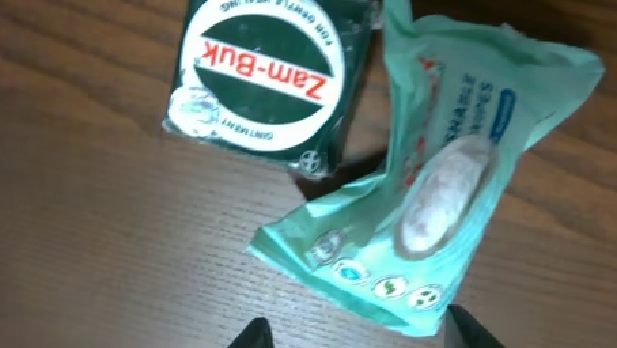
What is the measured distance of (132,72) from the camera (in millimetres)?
185

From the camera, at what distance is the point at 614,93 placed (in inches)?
6.05

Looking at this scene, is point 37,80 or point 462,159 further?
point 37,80

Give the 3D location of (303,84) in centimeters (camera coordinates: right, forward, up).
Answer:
(-0.1, 14.9, 3.0)

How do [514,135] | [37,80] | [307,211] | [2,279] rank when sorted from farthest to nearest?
[2,279]
[37,80]
[307,211]
[514,135]

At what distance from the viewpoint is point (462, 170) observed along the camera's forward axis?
5.11 inches

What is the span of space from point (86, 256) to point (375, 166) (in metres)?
0.138

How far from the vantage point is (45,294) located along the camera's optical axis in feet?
0.712

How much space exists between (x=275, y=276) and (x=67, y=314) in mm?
106

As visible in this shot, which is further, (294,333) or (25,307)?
(25,307)

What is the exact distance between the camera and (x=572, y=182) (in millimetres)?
163

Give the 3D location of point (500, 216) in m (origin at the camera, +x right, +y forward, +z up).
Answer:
(0.078, 0.171, -0.017)

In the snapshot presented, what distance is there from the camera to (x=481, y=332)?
0.076 m

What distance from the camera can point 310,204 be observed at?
16.3cm

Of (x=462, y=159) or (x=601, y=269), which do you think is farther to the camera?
(x=601, y=269)

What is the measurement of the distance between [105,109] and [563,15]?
18.2 cm

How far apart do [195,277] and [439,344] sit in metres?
0.113

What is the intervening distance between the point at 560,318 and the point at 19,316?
0.823 ft

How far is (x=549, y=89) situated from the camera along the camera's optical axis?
0.132 metres

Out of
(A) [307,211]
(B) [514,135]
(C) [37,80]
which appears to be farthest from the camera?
(C) [37,80]

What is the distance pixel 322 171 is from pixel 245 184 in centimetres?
4.5

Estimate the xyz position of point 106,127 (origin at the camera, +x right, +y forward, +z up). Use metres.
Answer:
(-0.084, 0.192, 0.019)

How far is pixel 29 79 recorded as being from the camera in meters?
0.193
